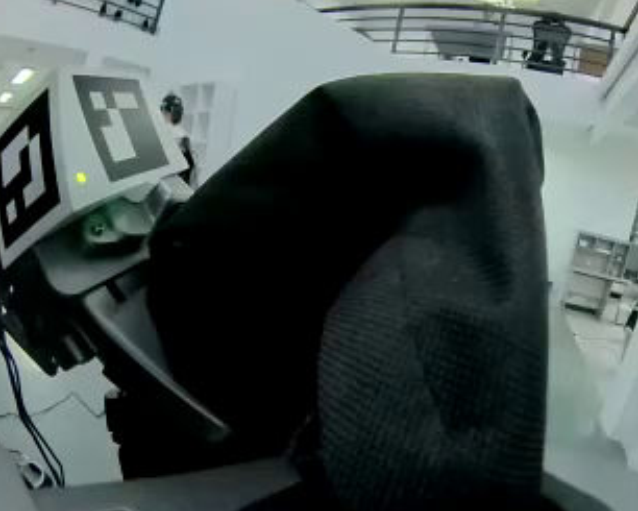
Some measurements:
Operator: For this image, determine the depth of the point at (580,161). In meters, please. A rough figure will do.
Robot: The depth is 3.3 m.
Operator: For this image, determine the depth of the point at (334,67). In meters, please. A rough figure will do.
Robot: The depth is 3.2 m.
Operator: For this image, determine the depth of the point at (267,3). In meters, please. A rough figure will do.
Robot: The depth is 3.2 m.
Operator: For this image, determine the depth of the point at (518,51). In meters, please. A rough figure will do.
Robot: The depth is 3.3 m.
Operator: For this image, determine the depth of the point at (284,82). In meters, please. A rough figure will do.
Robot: The depth is 3.4 m.
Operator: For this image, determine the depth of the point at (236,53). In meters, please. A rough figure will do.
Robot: The depth is 3.4 m.
